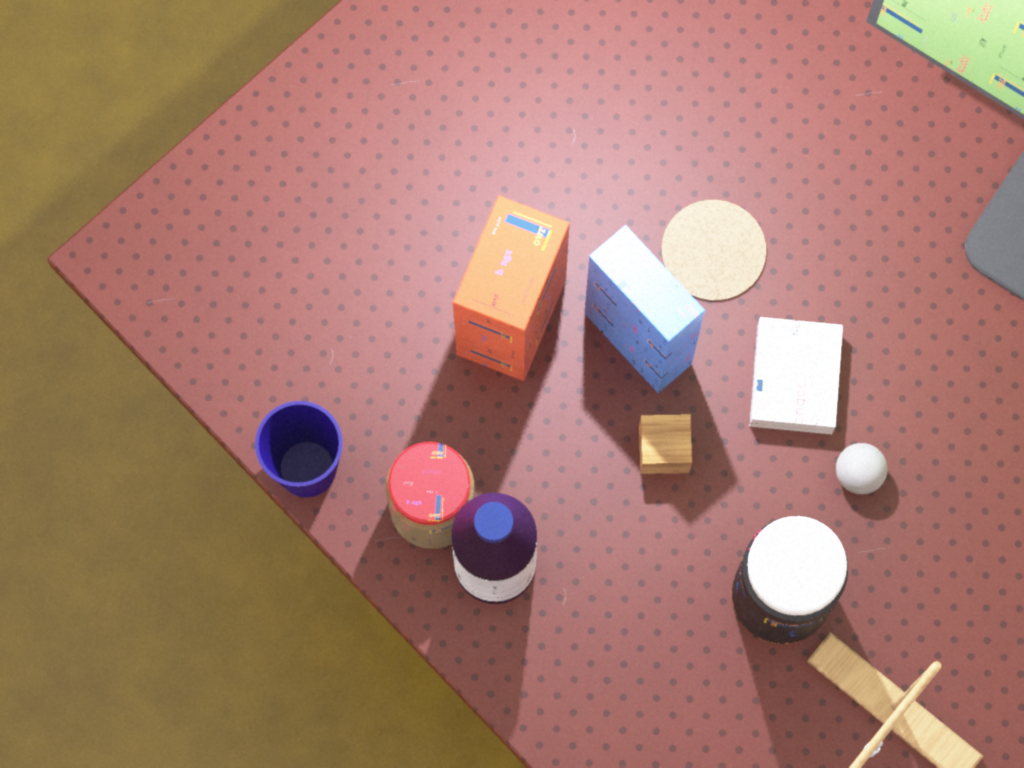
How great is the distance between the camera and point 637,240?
7.387ft

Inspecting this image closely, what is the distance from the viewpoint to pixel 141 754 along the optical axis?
308.6 centimetres

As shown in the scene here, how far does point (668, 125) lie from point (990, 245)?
297mm

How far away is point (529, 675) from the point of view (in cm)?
233.9

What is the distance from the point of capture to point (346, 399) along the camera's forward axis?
2.397m

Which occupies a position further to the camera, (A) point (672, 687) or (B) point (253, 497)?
(B) point (253, 497)

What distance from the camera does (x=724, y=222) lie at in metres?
2.430

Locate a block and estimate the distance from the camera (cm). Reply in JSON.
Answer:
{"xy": [665, 444], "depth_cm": 234.5}

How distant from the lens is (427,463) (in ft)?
7.465

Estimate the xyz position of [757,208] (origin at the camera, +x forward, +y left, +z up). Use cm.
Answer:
(243.8, -21.3, 15.2)

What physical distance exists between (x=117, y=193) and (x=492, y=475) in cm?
101.2

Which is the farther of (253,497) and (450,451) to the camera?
(253,497)

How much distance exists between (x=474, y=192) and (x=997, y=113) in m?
0.462

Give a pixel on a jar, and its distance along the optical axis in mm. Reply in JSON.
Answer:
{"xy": [428, 493], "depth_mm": 2269}

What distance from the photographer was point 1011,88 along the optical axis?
2258 mm

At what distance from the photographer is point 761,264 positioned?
2.421 metres

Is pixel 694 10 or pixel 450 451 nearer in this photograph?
pixel 450 451

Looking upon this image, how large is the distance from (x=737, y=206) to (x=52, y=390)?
1051 millimetres

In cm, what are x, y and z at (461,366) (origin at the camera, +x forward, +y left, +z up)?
(240.4, 4.3, 1.5)
